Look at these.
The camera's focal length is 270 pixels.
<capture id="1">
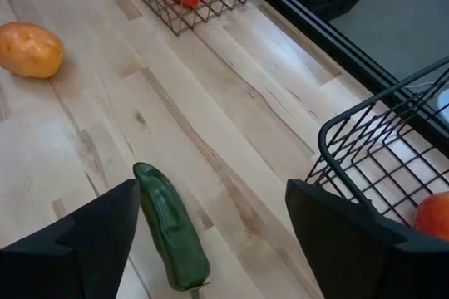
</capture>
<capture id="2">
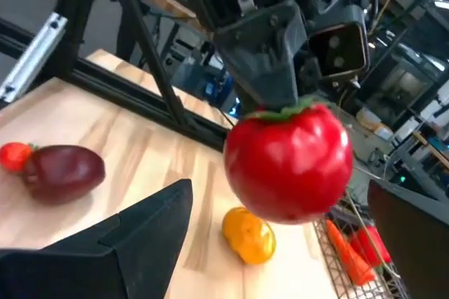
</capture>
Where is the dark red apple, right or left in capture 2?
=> left
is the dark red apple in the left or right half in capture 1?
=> right
